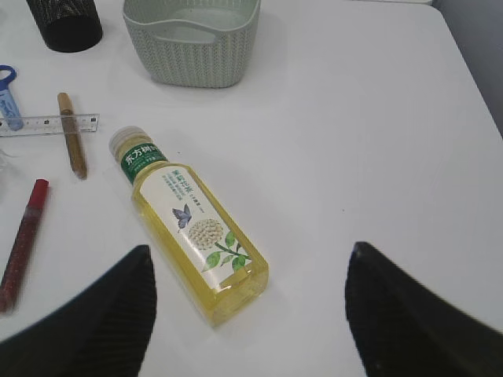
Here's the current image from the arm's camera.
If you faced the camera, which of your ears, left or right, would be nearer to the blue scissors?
Right
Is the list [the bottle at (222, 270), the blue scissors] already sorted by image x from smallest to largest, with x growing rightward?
No
